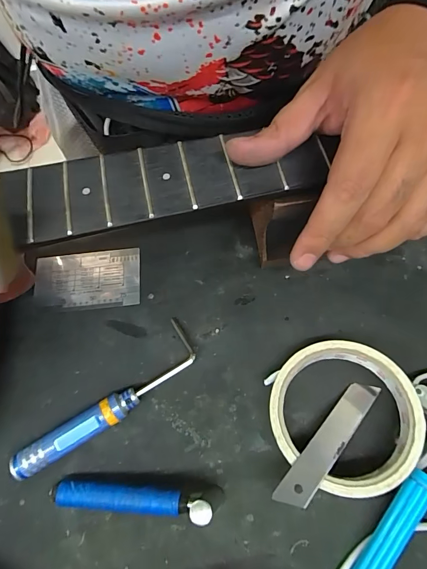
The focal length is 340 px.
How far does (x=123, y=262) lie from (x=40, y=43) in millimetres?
165

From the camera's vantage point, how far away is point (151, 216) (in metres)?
0.183

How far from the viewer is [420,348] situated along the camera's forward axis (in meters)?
0.252

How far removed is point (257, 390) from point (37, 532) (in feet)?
0.561

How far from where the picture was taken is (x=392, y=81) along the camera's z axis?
14.8 centimetres

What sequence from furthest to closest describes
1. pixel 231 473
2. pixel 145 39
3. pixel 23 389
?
pixel 23 389, pixel 231 473, pixel 145 39

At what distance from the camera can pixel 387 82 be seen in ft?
0.485

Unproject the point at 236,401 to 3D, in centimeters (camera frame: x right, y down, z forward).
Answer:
(1.7, 8.5, 24.8)

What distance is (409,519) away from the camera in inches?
7.76

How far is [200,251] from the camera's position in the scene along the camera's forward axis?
0.297 meters

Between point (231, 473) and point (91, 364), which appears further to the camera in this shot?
point (91, 364)

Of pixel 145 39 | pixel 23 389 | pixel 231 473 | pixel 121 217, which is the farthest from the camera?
pixel 23 389

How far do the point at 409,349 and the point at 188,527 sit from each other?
0.196 meters

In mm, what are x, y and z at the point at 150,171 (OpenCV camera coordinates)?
(-36, -65, 195)

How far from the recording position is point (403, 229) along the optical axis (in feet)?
0.566

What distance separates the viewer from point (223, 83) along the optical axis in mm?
244

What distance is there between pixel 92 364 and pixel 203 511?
132mm

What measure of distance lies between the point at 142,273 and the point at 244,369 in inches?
4.55

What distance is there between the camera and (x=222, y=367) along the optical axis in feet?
0.842

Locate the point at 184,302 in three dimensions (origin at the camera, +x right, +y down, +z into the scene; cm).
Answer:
(-2.3, 1.5, 27.8)

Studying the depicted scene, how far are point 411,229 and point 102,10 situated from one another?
0.665ft

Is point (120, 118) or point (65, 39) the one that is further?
point (120, 118)

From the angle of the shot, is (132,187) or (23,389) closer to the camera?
(132,187)
